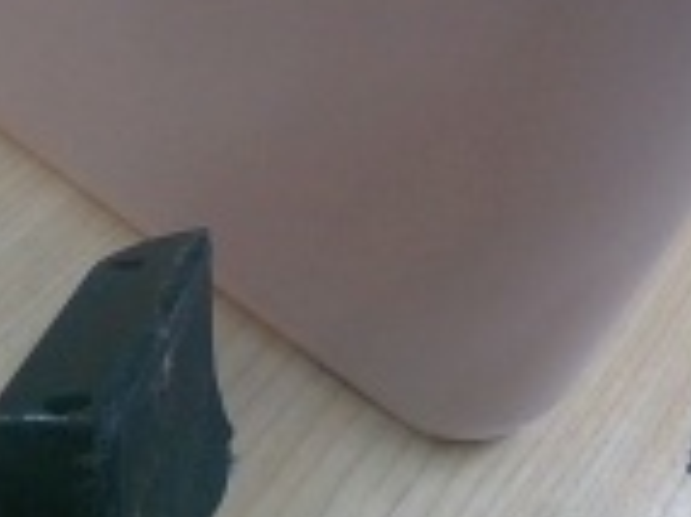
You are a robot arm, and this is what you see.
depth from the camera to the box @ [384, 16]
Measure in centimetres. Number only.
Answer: 11.6
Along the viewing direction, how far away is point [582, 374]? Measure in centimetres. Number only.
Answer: 20.2
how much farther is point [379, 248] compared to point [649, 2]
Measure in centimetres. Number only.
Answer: 5.3
